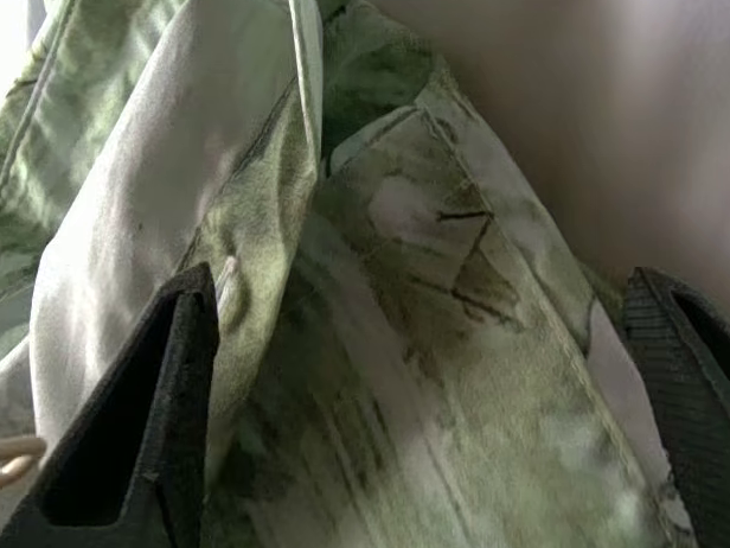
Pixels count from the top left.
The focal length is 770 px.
Estimate the camera's range to the spot at pixel x=708, y=221.
a. 7 centimetres
b. 15 centimetres
Answer:
b
What is the depth value of the spot at pixel x=672, y=142?
a. 4 centimetres
b. 15 centimetres
c. 7 centimetres
Answer:
b
Less than 10 centimetres from the camera: is that where the spot at pixel x=127, y=239 is?
a. Yes
b. No
Answer:
b
what is distance of the spot at pixel x=320, y=225 to the camera
a. 16 centimetres
b. 23 centimetres
c. 11 centimetres
d. 34 centimetres
Answer:
a
Which has the lower depth value, the spot at pixel x=5, y=50 or the spot at pixel x=608, y=59?
a. the spot at pixel x=5, y=50
b. the spot at pixel x=608, y=59
Answer:
b
How far is the spot at pixel x=330, y=5 from where the picture was taken?
a. 27 centimetres
b. 48 centimetres
c. 15 centimetres
d. 9 centimetres
Answer:
c
